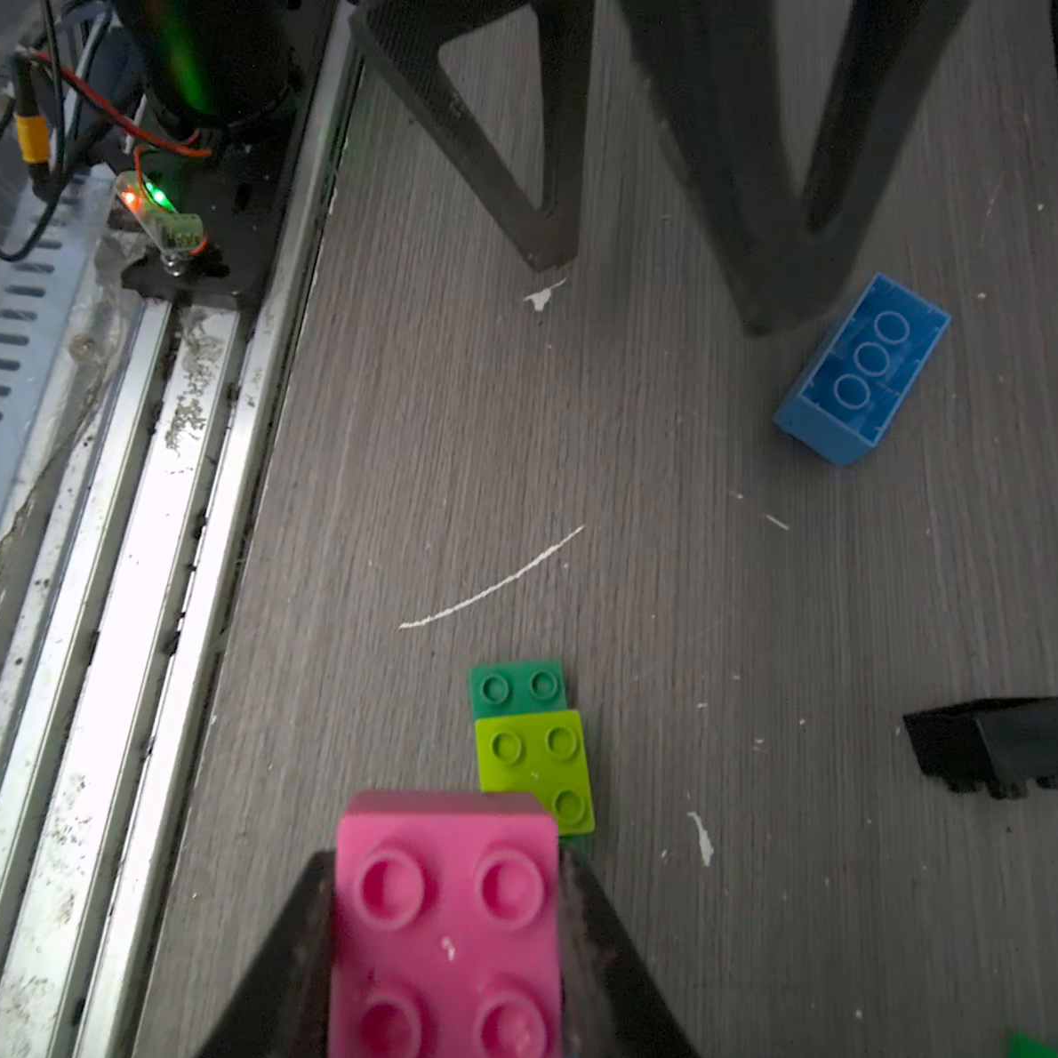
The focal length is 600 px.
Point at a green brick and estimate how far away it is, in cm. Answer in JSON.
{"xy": [531, 753], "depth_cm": 17.6}
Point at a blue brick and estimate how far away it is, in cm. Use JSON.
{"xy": [845, 397], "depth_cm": 22.8}
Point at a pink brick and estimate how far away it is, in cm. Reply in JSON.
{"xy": [448, 861], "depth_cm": 8.5}
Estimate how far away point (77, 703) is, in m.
0.220
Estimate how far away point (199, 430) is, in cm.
24.6
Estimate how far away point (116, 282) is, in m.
0.263
